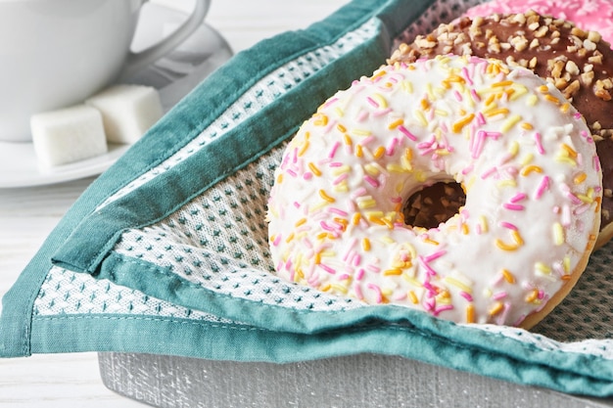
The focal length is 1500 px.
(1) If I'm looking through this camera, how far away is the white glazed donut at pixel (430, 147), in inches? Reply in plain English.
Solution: The white glazed donut at pixel (430, 147) lies at roughly 16.1 in from the camera.
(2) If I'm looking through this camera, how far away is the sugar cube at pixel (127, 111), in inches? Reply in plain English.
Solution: The sugar cube at pixel (127, 111) lies at roughly 20.7 in from the camera.
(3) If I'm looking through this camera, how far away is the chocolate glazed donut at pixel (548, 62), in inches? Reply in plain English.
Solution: The chocolate glazed donut at pixel (548, 62) lies at roughly 17.4 in from the camera.
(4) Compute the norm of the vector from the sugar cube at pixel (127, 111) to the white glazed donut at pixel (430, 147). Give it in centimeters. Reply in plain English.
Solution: The actual distance between the sugar cube at pixel (127, 111) and the white glazed donut at pixel (430, 147) is close to 15.3 cm.
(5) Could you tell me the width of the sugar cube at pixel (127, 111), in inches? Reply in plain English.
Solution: The true width of the sugar cube at pixel (127, 111) is 1.0 in.
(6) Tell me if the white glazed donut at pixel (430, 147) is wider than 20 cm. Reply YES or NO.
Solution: NO
